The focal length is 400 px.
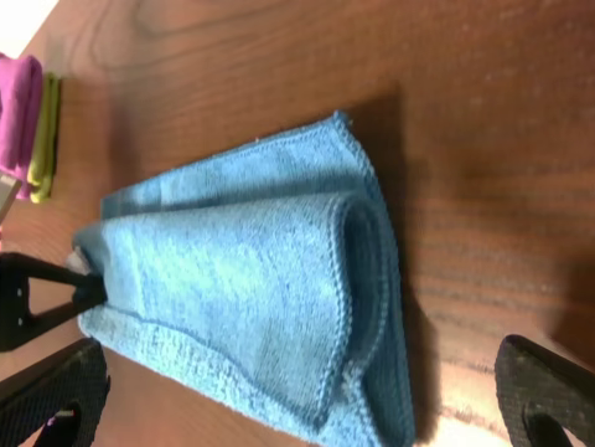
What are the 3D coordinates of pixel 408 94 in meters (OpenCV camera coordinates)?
(0.037, -0.042, 0.133)

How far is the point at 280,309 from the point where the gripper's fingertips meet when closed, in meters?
0.06

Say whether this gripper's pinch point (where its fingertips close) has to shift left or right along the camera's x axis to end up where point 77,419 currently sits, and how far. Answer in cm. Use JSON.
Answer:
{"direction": "left", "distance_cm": 4.6}

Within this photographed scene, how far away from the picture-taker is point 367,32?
14.5 cm

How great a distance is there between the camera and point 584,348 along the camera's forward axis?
0.316 ft

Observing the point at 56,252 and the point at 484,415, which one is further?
the point at 56,252

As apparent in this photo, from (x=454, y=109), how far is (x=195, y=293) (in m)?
0.15

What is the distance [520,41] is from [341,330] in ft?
0.32

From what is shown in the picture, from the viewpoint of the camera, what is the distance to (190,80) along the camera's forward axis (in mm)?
241

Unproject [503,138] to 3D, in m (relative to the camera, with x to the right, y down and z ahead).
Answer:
(0.057, -0.023, 0.110)

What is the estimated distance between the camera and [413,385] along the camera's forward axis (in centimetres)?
13.0

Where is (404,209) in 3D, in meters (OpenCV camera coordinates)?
(0.035, -0.005, 0.133)

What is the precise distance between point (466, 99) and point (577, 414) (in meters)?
0.09

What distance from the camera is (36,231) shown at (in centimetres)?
56.6

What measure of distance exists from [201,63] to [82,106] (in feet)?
0.79

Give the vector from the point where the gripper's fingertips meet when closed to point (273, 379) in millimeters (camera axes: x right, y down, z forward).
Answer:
(-8, 25, 57)

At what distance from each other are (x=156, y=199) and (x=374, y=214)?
6.92 inches

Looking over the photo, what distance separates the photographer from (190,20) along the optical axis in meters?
0.24

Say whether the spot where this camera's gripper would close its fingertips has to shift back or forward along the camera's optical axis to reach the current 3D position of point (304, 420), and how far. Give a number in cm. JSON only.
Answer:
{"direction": "forward", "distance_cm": 4.0}

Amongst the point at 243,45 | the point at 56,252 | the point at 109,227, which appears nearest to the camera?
the point at 243,45

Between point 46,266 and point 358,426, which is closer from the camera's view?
point 358,426

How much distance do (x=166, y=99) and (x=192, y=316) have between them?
14.4cm

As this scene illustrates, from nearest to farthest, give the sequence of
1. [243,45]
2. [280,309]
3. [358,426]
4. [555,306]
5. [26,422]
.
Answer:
[26,422] → [555,306] → [358,426] → [280,309] → [243,45]

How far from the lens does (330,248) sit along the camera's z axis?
126 millimetres

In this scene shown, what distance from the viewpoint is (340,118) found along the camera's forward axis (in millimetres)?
143

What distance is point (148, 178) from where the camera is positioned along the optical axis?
11.18 inches

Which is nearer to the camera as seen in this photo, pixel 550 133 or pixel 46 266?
pixel 550 133
